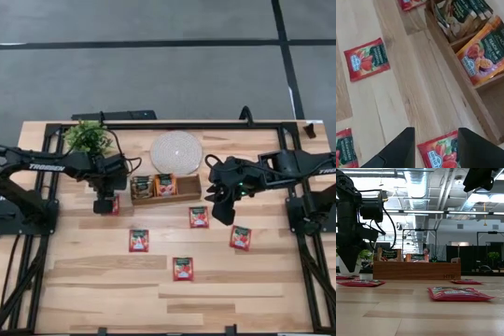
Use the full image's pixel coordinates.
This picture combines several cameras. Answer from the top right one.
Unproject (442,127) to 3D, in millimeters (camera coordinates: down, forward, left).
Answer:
(68, 338, -36)

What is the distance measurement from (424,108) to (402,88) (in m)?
0.053

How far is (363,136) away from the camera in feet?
1.141

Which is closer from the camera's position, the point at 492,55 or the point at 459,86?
the point at 492,55

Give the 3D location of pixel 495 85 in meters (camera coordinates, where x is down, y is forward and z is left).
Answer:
(0.002, 0.330, -0.113)

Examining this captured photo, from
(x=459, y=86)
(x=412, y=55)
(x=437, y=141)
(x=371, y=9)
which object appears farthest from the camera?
(x=371, y=9)

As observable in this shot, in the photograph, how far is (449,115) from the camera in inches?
13.55

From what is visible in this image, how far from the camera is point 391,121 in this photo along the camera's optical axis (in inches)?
13.86

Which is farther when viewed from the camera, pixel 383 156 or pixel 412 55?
pixel 412 55

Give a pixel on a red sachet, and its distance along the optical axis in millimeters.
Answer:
(440, 158), 318 millimeters

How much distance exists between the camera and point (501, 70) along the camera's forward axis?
11.79 inches

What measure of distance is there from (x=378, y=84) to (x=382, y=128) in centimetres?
7.8

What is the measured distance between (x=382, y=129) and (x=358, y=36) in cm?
19.1

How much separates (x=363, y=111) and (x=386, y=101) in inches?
1.66

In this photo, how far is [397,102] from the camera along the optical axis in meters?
0.363

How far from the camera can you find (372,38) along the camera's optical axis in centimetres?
41.8

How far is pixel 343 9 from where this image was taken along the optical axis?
45.4 cm

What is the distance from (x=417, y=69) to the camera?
0.381 metres
